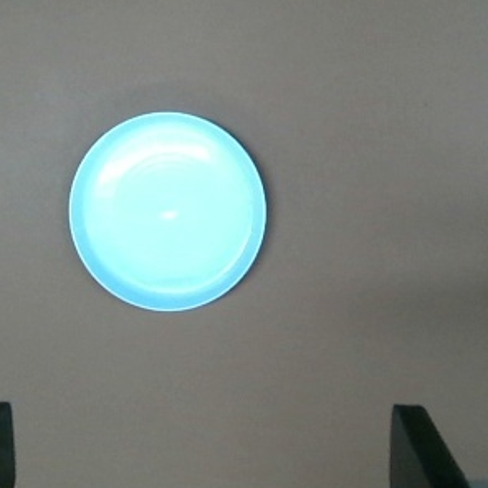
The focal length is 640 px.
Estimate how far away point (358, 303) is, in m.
0.603
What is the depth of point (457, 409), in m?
0.599
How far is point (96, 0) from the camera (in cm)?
61.3
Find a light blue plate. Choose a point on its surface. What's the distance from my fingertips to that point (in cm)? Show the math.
Where the fingertips would meet: pixel (201, 441), depth ~ 16.4 cm
Light blue plate: pixel (167, 199), depth ~ 60.7 cm
Forward = object depth - fingertip depth = 60.7 - 16.4 = 44.3 cm
Right of the fingertips ~ -6.0 cm
Down from the fingertips ~ -6.2 cm
Distance = sqrt(forward**2 + right**2 + down**2) = sqrt(44.3**2 + (-6.0)**2 + (-6.2)**2) = 45.1 cm
